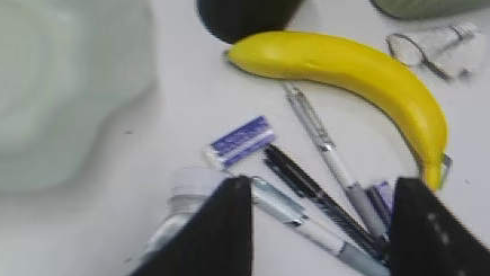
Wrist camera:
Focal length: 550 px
right of the claw: the black pen? Answer yes or no. Answer: no
right of the claw: the white cap near (195,179)? Answer yes or no. Answer: no
Along the approach vector, what's the offset from the TCP to the black pen? Answer: 236 millimetres
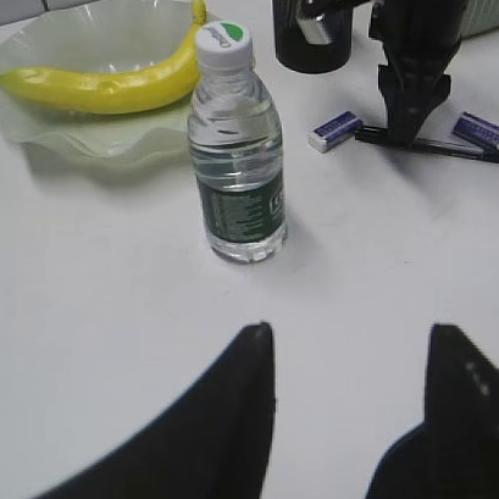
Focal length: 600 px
right of the claw: the white cap? Answer yes or no. Answer: no
right of the claw: the bottle near (233,117)? Answer yes or no. Answer: no
Along the approach vector, what's the offset from the TCP to the white cap? Answer: 234 millimetres
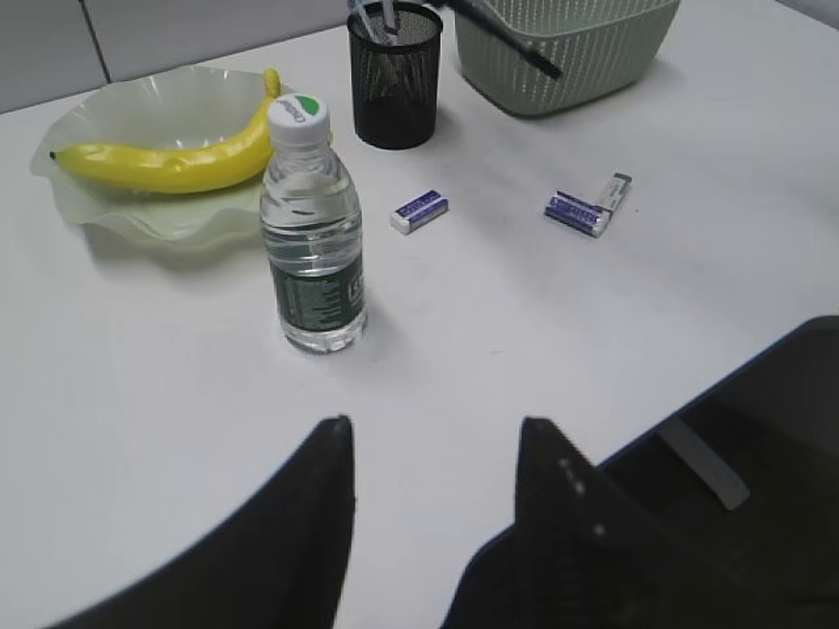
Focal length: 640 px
right of the claw: the white cap? Answer yes or no. Answer: no
right of the claw: the bottle? Answer yes or no. Answer: no
Along the approach vector, what's the offset from the TCP to the white cap? Answer: 233 millimetres
